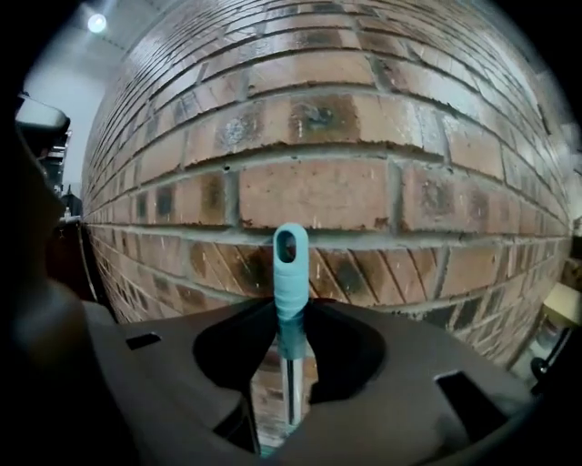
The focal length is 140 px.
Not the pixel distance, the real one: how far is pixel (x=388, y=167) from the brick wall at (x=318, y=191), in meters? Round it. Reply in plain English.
That's roughly 0.05 m.
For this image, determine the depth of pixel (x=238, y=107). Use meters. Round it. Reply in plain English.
Close to 0.09 m.
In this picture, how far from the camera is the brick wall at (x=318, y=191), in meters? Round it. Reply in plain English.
Roughly 0.09 m.
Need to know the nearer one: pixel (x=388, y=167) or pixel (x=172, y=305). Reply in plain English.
That would be pixel (x=388, y=167).
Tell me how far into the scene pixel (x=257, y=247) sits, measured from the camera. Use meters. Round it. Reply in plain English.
Depth: 0.11 m.
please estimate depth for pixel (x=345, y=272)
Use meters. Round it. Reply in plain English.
Roughly 0.10 m from the viewpoint.
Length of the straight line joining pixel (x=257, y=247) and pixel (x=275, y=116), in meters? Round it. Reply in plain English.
Just about 0.11 m.
